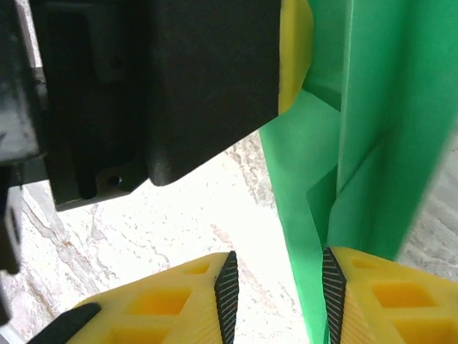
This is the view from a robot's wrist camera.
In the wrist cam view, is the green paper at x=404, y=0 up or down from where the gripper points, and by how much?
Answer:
6.6 centimeters up
